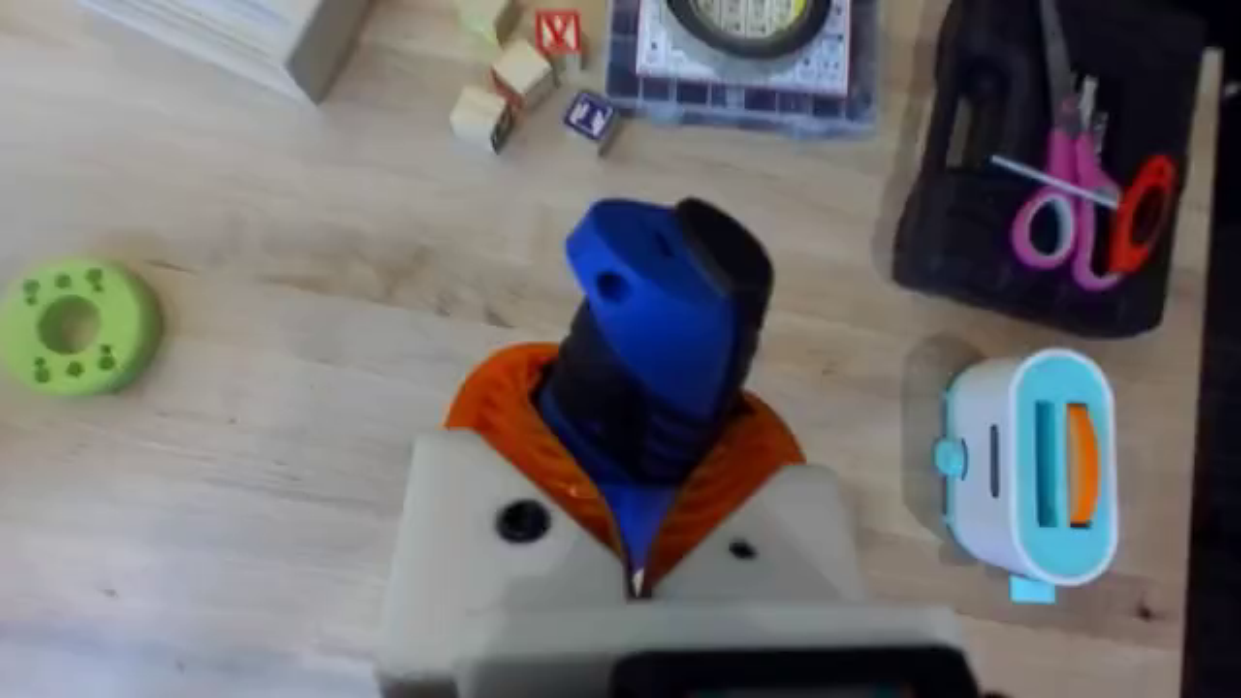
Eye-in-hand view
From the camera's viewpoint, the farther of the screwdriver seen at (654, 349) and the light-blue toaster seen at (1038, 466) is the light-blue toaster.
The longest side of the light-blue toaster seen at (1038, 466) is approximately 15 centimeters.
